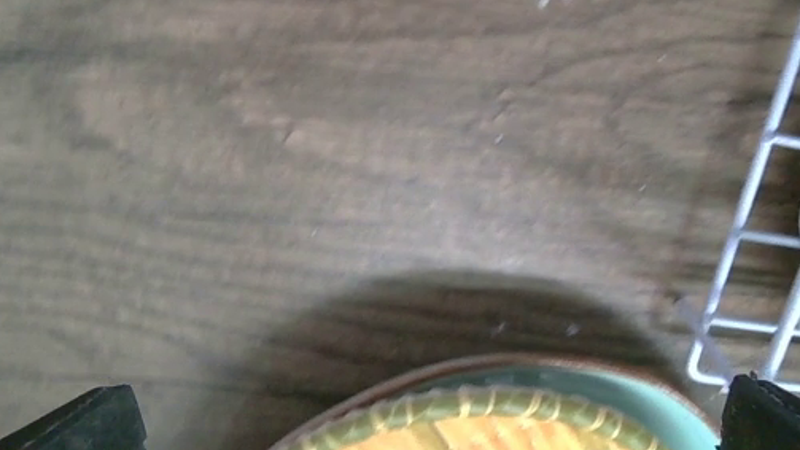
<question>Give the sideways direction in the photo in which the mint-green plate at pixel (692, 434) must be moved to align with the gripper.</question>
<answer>left</answer>
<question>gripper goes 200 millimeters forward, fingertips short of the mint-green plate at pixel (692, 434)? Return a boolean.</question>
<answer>false</answer>
